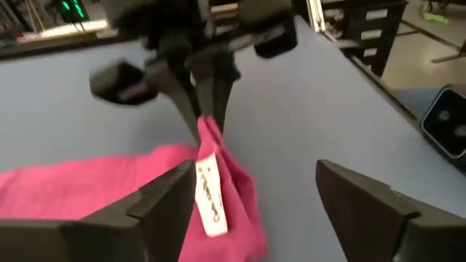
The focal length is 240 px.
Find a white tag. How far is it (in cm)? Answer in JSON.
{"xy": [209, 202], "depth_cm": 16.1}
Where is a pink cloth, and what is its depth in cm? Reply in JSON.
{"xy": [62, 191], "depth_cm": 21.5}
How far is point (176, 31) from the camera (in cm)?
19.3
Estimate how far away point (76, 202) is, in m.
0.204
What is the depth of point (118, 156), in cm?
24.5
